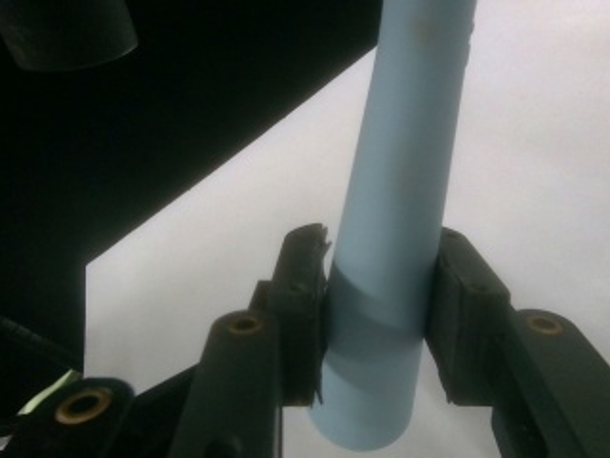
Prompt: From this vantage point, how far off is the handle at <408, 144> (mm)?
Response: Approximately 81 mm.

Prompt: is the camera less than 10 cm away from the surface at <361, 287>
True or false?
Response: True.

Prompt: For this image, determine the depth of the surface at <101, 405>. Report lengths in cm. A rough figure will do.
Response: Approximately 6 cm.

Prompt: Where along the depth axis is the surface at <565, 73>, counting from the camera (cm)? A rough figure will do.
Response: Approximately 25 cm.

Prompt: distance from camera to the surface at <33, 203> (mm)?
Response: Approximately 516 mm.

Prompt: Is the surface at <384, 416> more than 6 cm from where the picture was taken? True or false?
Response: True.

